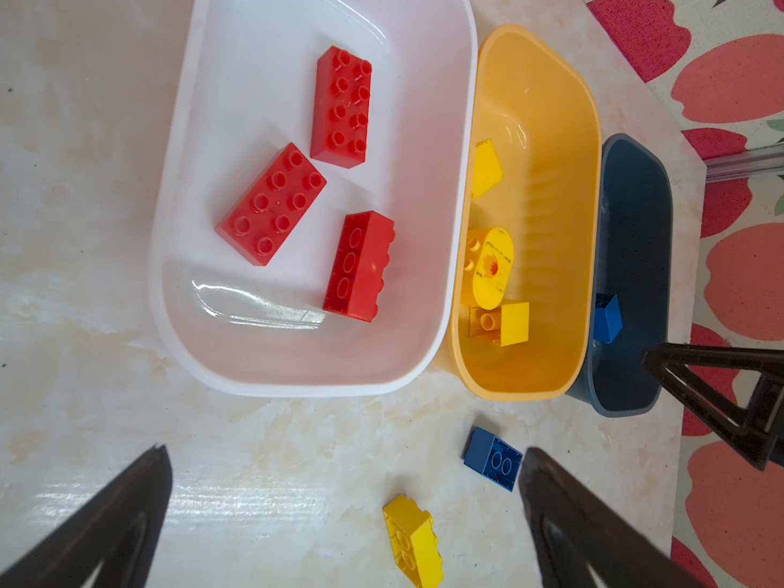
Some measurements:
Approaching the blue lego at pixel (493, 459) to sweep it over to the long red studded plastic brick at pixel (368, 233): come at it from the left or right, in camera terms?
Right.
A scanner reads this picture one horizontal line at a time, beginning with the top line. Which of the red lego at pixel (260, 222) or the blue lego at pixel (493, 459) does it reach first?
The red lego.
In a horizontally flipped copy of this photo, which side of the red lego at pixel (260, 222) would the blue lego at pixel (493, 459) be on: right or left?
Left.
